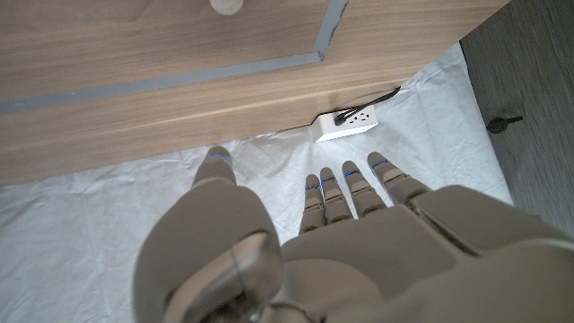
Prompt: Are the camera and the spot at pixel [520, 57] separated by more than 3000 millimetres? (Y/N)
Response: N.

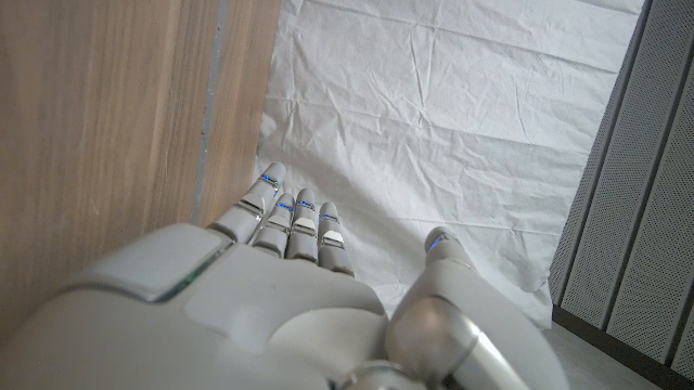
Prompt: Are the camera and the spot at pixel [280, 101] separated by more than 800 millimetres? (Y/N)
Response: N.

